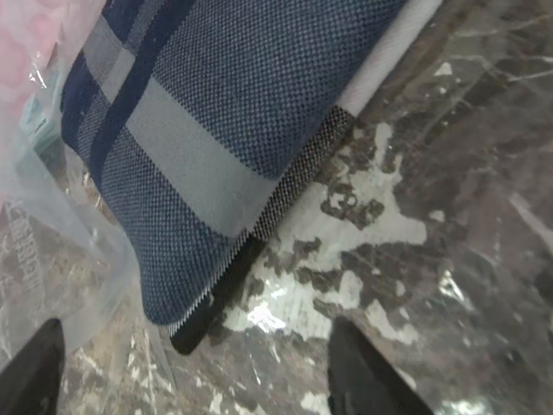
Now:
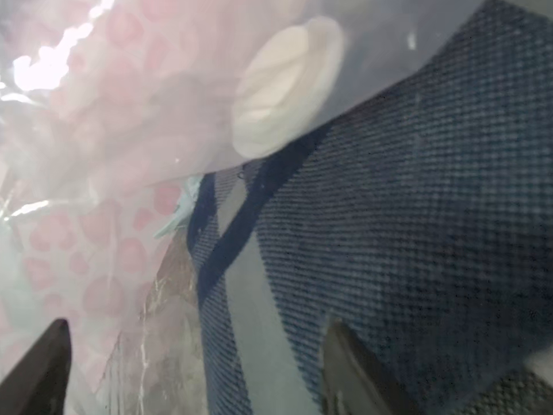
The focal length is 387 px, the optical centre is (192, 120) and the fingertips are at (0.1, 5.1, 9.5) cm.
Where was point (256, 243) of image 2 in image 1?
[156, 83]
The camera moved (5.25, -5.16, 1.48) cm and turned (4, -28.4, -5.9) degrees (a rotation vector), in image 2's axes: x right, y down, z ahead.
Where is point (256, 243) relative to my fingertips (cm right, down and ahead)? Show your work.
In image 1: (156, 83)
Lens distortion: small, but non-square pixels can throw off triangulation
Depth by eye ≈ 17.3 cm
Right of the camera ≈ 2.9 cm
Down from the camera ≈ 5.1 cm
Offset = (right, down, depth) - fingertips = (2.9, 5.1, 17.3) - (0.1, 5.1, 9.5) = (2.8, 0.0, 7.8) cm
If I closed now, would that point be between the fingertips? no
